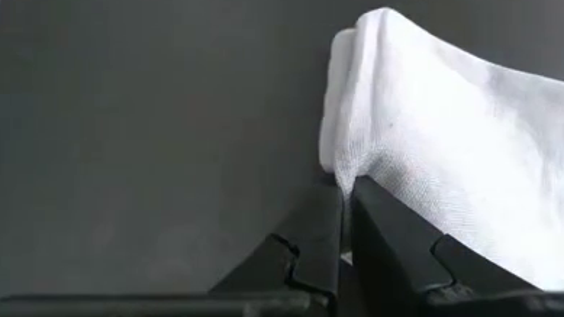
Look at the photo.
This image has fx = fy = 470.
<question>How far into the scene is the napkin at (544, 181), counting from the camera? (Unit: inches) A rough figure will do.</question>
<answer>6 inches from the camera.</answer>
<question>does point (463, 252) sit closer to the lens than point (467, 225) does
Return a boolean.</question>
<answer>true</answer>
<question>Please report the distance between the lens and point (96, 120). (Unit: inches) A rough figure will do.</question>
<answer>Approximately 7 inches.</answer>
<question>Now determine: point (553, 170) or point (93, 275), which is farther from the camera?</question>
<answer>The more distant is point (93, 275).</answer>
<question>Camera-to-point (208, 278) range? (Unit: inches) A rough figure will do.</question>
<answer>7 inches from the camera.</answer>
